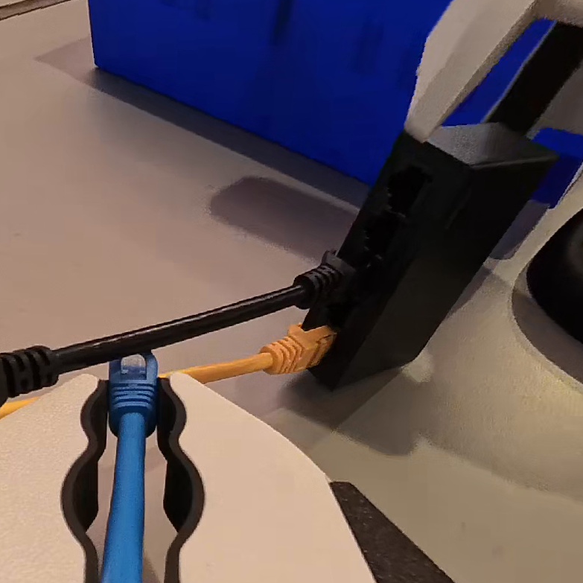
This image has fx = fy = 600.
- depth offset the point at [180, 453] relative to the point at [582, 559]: -4in.
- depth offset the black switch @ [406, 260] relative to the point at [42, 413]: 4in.
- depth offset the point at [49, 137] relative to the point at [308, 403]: 4in.
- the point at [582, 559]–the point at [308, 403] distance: 4in.
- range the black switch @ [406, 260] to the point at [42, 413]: 5in.
